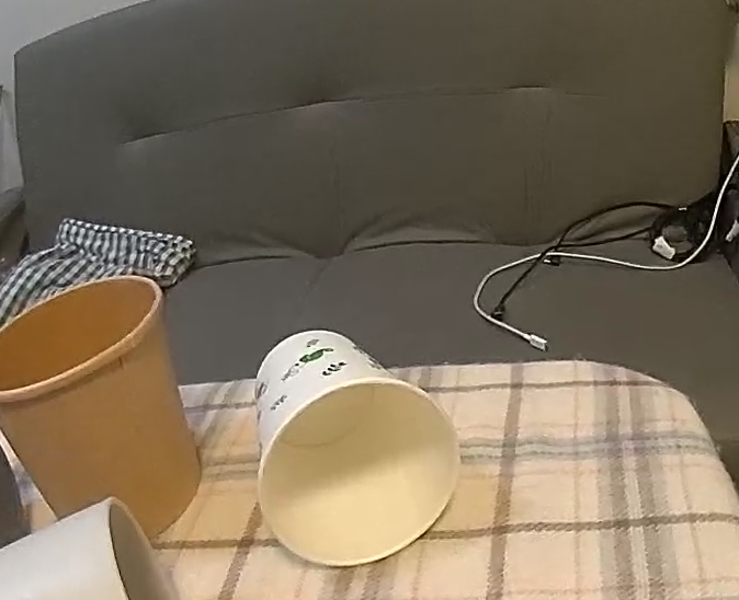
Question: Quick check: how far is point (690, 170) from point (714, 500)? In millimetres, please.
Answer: 797 millimetres

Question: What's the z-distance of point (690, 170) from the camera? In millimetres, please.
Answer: 905 millimetres

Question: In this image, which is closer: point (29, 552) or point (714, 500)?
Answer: point (29, 552)

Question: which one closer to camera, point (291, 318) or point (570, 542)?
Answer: point (570, 542)

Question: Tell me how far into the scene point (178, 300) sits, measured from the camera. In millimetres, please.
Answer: 982 millimetres

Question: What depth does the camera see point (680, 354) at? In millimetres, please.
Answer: 680 millimetres

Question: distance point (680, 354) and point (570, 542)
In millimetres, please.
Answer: 525 millimetres

